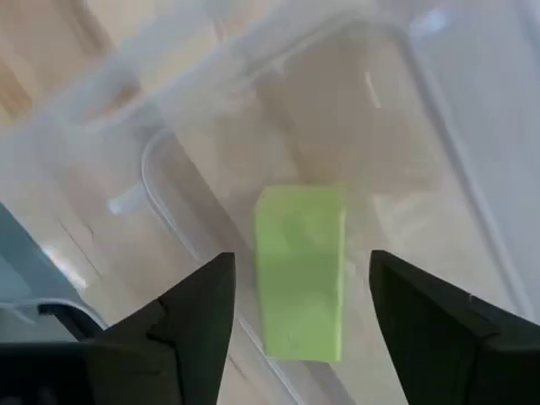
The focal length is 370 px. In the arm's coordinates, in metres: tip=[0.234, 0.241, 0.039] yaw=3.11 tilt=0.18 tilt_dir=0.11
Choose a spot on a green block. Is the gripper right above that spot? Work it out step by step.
Green block: pixel (298, 276)
Going straight down, the gripper lands at: (312, 243)
Error right in the image ≈ -0.004 m
Error up in the image ≈ -0.013 m
Image right, in the arm's axes = (cos(yaw), sin(yaw)) = (cos(3.11), sin(3.11)) = (-1.000, 0.032)
Image up, in the arm's axes = (-sin(yaw), cos(yaw)) = (-0.032, -1.000)
Move = error right × image right + error up × image up = -0.004 × (-1.000, 0.032) + (-0.013) × (-0.032, -1.000) = (0.004, 0.013) m
Goal = tip + move = (0.234, 0.241) + (0.004, 0.013) = (0.238, 0.254) m
Length of the move = √(0.004² + 0.013²) = 0.014 m
Lined up (within 0.02 m)? 0.014 < 0.02, so yes
